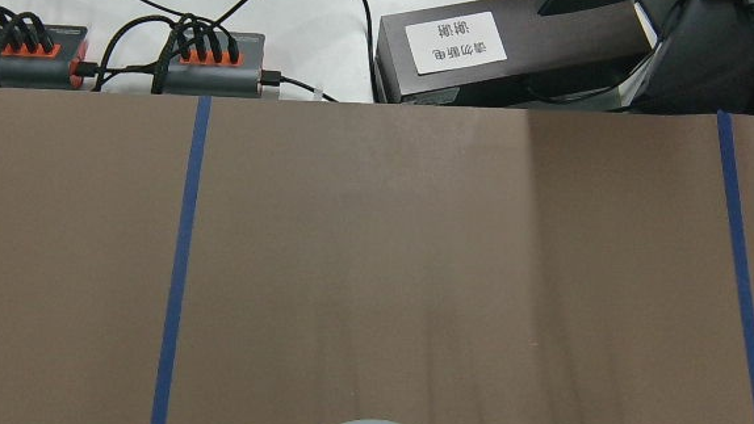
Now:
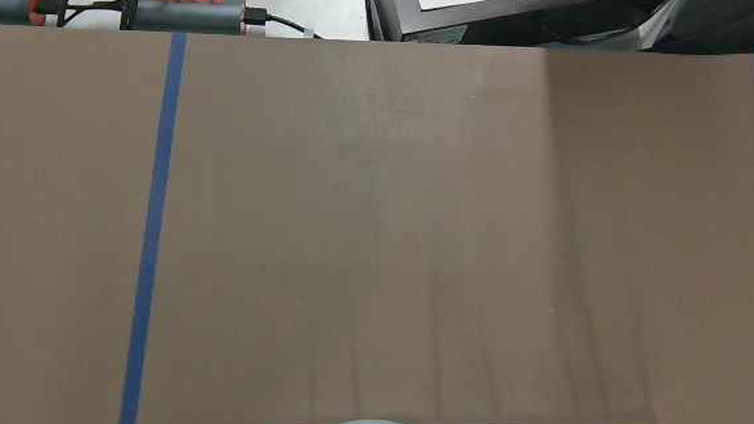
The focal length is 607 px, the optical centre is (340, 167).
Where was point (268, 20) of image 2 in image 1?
[282, 81]
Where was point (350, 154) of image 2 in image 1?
[353, 203]
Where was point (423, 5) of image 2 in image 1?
[420, 70]
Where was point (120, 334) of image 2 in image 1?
[149, 363]
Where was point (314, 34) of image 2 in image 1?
[323, 94]
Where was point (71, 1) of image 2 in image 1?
[108, 66]
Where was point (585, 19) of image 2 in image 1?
[567, 80]
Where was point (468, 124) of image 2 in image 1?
[458, 176]
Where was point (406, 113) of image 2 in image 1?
[404, 167]
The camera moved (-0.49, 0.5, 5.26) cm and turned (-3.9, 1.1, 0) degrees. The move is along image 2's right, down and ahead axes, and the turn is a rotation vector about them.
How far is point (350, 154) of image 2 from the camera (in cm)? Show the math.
Match in image 1: (353, 203)
Lens distortion: small
With the camera's turn undone = (353, 203) rotated by (3.9, -1.1, 0) degrees = (341, 162)
Parallax in x = 341 - 350 = -9 px, too small to triangulate
Estimated depth ≈ 39.7 cm
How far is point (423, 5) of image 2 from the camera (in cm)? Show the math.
Match in image 1: (420, 70)
Lens distortion: small
With the camera's turn undone = (420, 70) rotated by (3.9, -1.1, 0) degrees = (409, 27)
Parallax in y = 27 - 5 = 22 px
Pixels from centre = 27 - 167 = -140 px
Depth = (focal length × move down - pixels from centre × move ahead) / parallax = (607 × 0.5 - (-140) × 5.26) / 22 = (303.5 - (-736.4)) / 22 = 1039.9 / 22 = 47.3 cm
